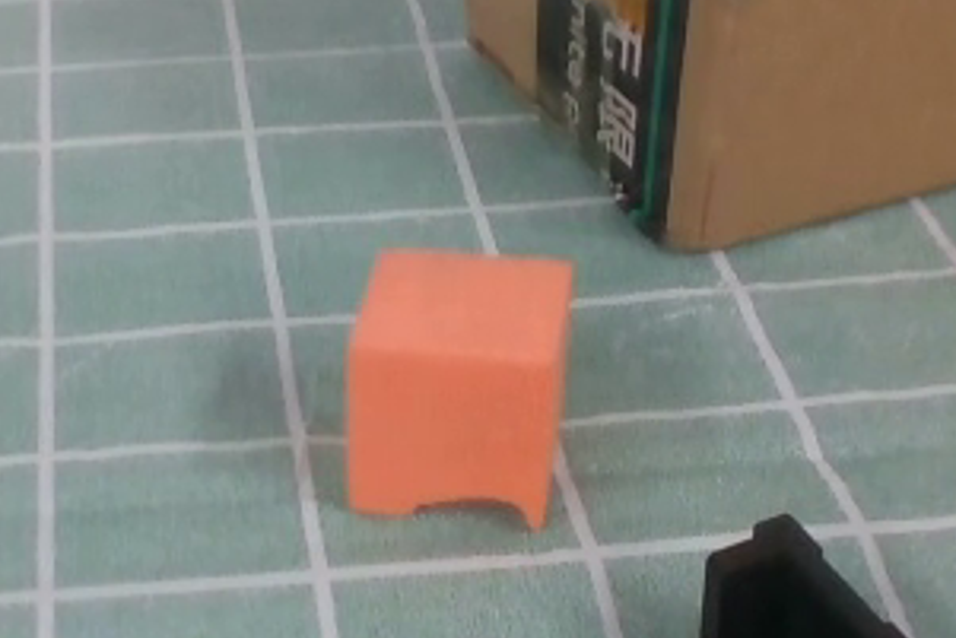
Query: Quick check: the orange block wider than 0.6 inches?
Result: yes
